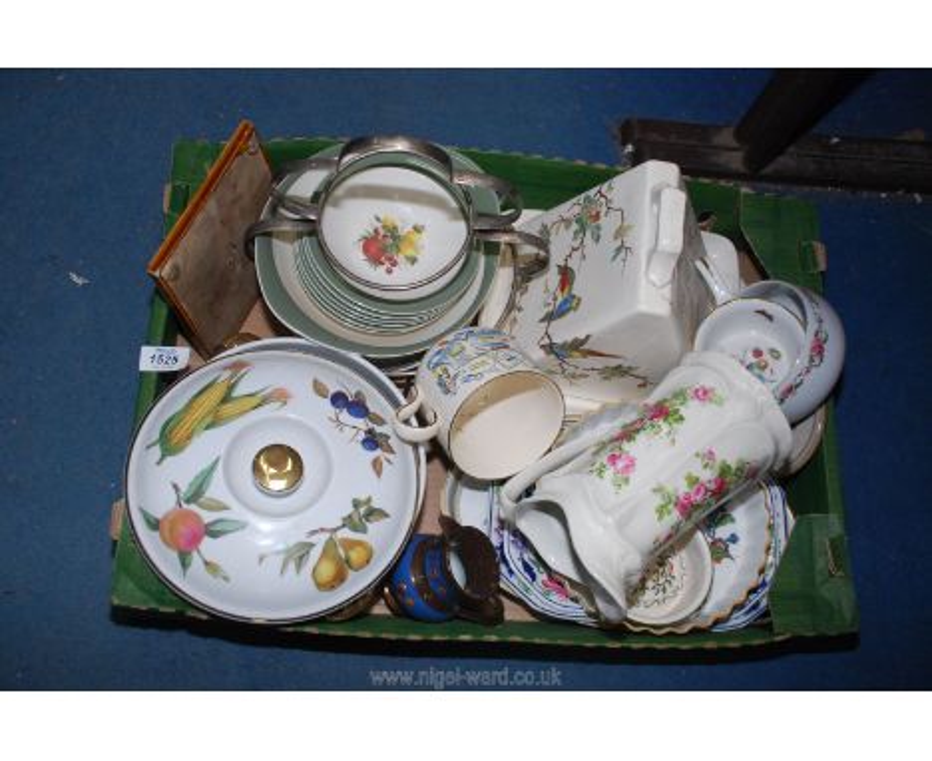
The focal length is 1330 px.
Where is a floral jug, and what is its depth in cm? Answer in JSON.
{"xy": [648, 477], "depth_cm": 90.3}
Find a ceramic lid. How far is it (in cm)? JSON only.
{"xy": [273, 483], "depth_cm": 91.9}
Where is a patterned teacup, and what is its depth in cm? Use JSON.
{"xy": [484, 403], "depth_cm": 106.8}
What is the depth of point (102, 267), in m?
1.291
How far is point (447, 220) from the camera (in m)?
1.105
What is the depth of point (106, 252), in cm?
129.6
